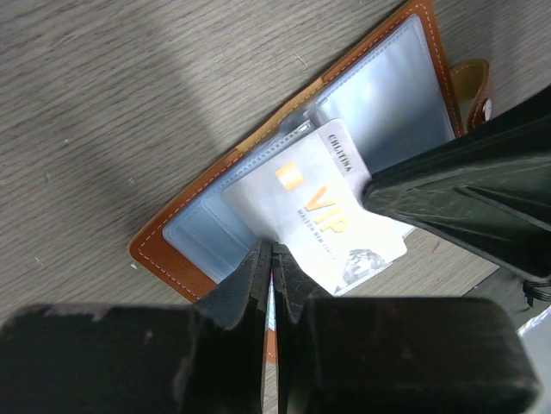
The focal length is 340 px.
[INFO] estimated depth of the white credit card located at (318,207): 5.9 in
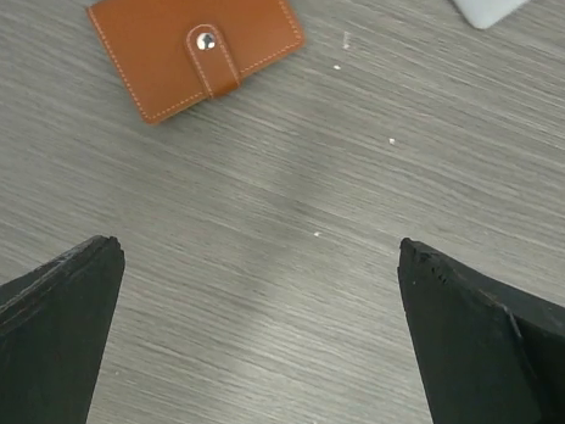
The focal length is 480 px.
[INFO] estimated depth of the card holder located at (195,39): 10.2 in
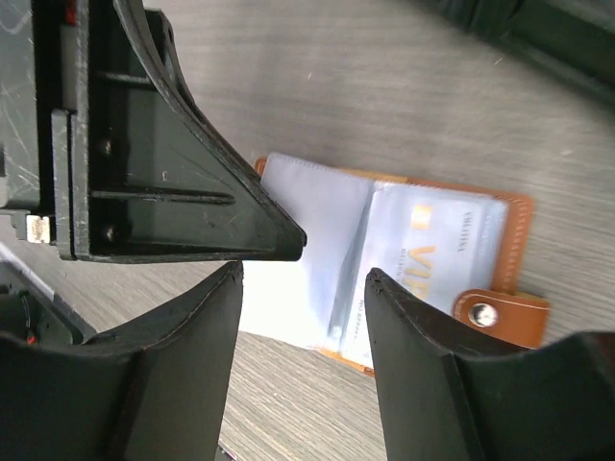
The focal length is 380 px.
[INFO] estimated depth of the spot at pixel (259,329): 9.3 in
